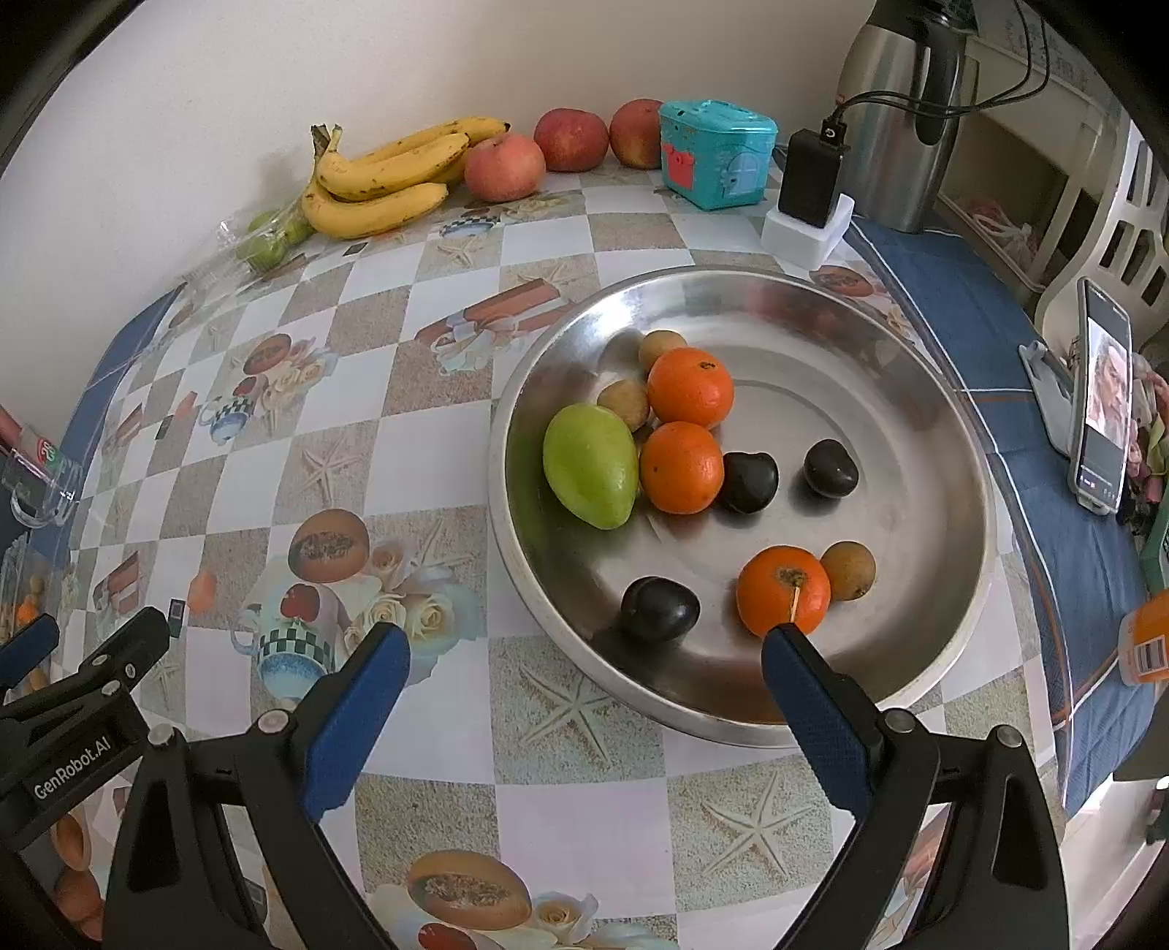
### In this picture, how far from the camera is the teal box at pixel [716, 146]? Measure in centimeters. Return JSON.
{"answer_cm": 24.6}

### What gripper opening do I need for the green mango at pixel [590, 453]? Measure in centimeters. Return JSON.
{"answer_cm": 3.8}

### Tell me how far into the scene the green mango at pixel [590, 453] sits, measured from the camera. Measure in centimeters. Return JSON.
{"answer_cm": 17.1}

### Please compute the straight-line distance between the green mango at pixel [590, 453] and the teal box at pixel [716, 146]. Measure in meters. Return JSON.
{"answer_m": 0.276}

